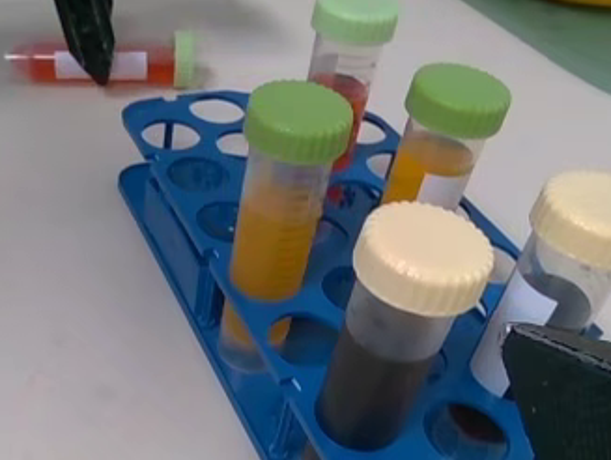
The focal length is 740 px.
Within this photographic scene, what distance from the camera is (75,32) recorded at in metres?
0.43

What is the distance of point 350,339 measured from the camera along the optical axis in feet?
0.71

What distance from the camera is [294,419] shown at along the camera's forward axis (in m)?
0.26

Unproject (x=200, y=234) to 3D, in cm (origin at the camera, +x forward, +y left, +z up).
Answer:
(29.8, 4.2, -0.2)

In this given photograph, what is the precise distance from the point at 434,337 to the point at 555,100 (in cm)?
40.0

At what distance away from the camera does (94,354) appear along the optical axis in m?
0.29

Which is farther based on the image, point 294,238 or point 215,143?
point 215,143

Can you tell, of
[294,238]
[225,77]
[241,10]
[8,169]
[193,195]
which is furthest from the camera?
[241,10]

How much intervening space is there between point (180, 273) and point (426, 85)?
12.5 cm

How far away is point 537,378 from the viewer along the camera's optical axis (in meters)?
0.10

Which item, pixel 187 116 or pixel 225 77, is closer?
pixel 187 116

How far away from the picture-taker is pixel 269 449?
267mm

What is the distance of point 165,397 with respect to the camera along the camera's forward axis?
0.927 feet

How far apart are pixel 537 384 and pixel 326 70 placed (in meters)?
0.25

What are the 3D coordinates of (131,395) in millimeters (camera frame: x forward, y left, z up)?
(280, 68, -65)

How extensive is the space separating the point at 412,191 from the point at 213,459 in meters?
0.12

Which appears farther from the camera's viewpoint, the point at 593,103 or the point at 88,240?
the point at 593,103

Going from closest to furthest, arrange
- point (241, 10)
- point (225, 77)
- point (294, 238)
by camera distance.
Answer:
point (294, 238), point (225, 77), point (241, 10)

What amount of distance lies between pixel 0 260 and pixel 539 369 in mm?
283

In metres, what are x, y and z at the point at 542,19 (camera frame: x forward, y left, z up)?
(0.684, -0.195, 0.174)

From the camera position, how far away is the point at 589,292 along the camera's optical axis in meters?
0.24

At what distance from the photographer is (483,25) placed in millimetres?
655
